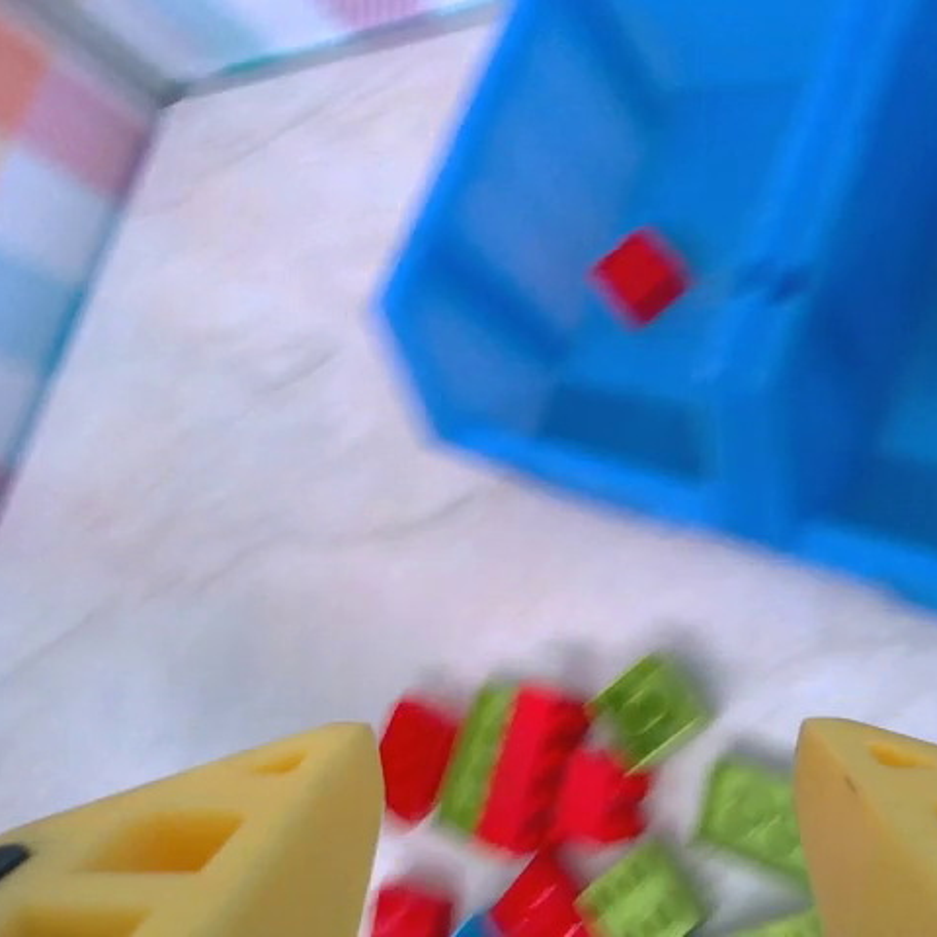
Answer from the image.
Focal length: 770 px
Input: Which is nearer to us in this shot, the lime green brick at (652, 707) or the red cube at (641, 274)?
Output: The lime green brick
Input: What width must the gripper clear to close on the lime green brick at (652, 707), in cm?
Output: Roughly 3.5 cm
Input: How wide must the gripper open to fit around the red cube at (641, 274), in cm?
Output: Roughly 3.5 cm
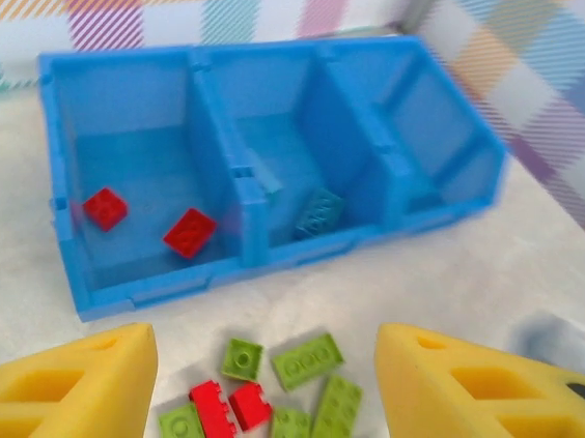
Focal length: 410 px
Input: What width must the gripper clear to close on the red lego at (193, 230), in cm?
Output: Roughly 4.7 cm
